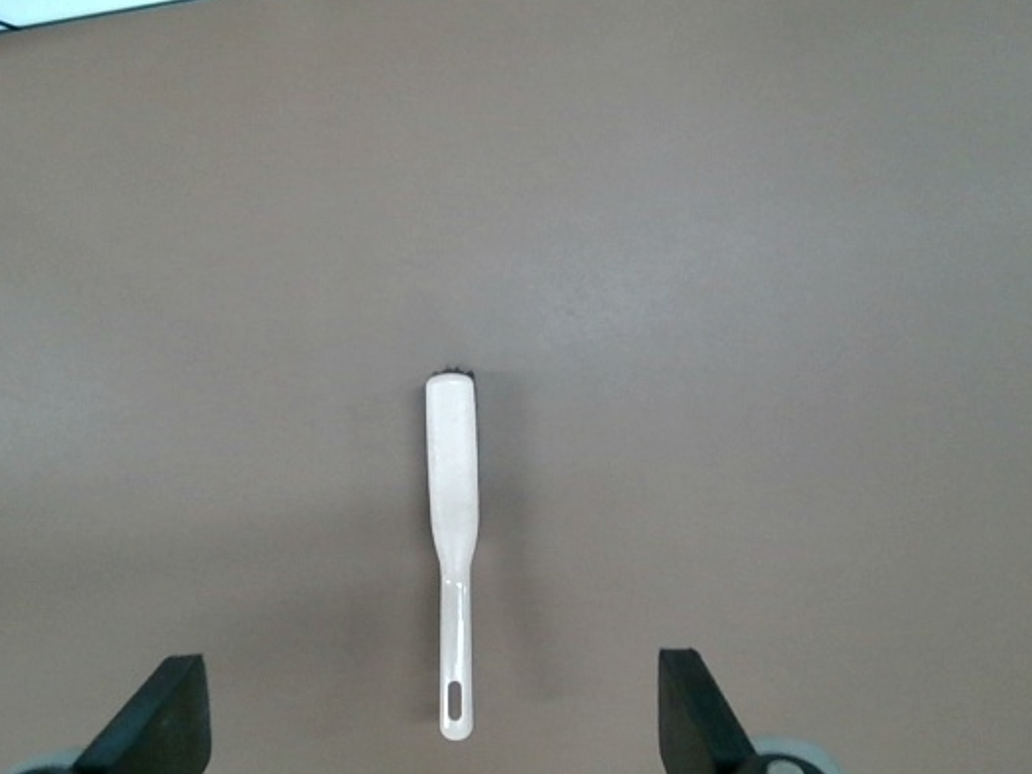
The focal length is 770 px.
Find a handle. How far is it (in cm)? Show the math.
Pixel: (454, 589)
Endpoints: (456, 579), (456, 739)
Apparent size = 739 - 579 = 160 px
Real size: about 11.2 cm
Depth = focal length * real size / apparent size = 770 * 11.2 / 160 = 53.9 cm
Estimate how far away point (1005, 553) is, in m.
0.620
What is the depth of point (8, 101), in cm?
65.7
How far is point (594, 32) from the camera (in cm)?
63.2
